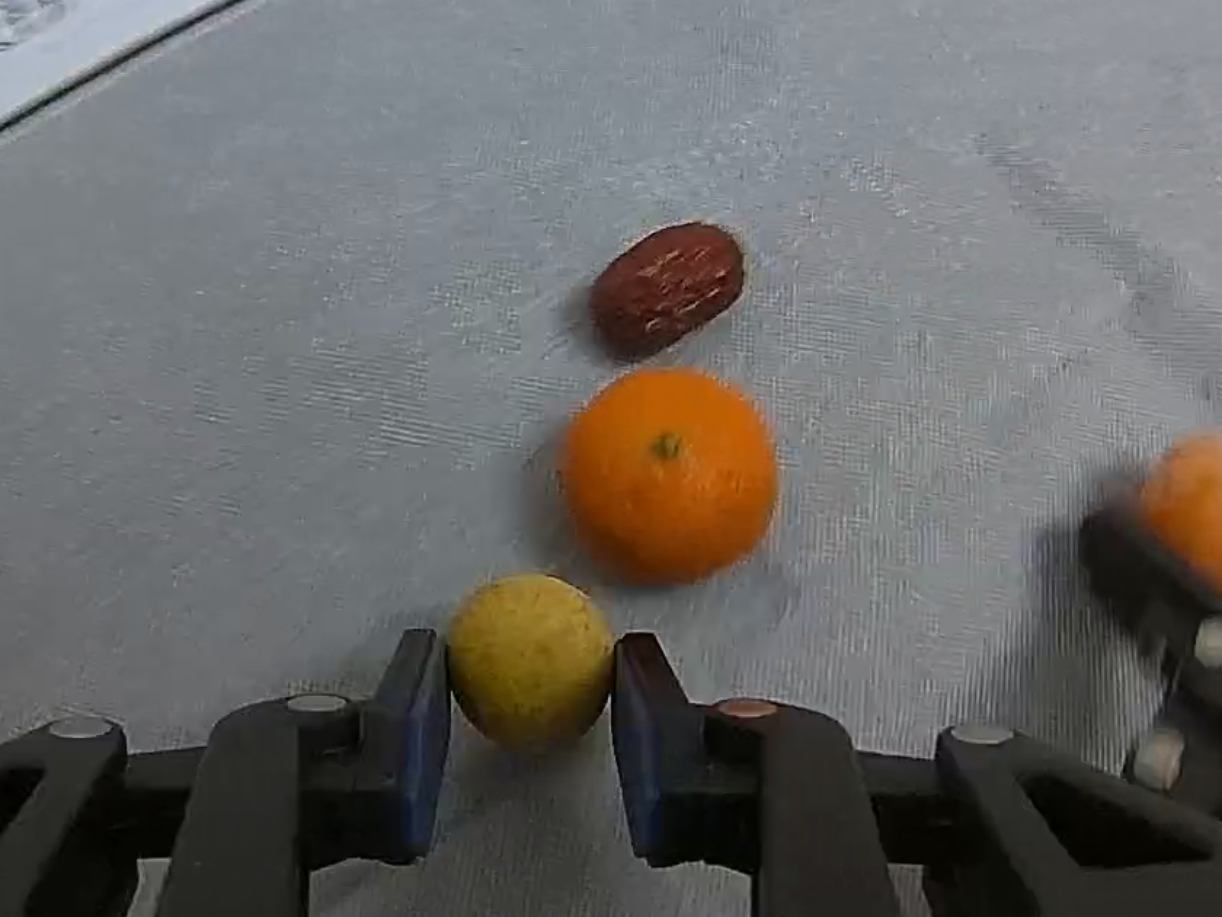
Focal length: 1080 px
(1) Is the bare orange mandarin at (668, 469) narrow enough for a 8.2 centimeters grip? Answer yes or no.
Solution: Yes
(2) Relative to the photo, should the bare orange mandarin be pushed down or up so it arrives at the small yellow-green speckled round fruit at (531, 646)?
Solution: Down
